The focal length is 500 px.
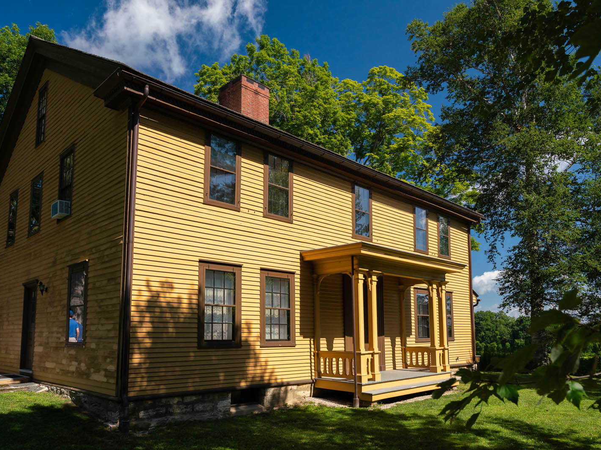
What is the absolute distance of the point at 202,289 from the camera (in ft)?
35.1

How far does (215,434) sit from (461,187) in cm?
2684

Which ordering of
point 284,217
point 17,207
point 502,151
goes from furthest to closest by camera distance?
point 502,151
point 17,207
point 284,217

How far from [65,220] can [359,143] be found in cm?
2282

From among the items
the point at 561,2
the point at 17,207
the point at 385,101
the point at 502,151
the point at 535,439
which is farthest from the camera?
the point at 385,101

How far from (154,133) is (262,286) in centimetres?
437

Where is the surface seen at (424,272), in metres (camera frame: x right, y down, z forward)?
(3.84, 1.47, 15.52)

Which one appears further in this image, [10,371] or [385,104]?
[385,104]

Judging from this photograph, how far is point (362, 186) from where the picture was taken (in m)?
15.9

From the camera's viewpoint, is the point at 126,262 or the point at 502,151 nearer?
the point at 126,262

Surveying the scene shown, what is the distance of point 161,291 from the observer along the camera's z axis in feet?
32.7

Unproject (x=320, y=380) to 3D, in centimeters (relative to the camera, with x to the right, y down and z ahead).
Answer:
(52, 402, 1288)

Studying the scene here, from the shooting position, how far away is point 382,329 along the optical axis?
16.0m

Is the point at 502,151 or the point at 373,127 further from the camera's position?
the point at 373,127

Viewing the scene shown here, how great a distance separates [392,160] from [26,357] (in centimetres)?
2411

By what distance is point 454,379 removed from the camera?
7.29 feet

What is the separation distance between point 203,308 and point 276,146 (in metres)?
4.71

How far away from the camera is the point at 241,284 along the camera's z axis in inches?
455

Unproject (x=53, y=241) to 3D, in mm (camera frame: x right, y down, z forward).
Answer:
(-6488, 422, 12898)

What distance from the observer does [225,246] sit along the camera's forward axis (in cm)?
1139

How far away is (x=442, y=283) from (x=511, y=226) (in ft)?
32.1

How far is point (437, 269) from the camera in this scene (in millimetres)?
15806

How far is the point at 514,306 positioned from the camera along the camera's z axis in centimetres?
2372
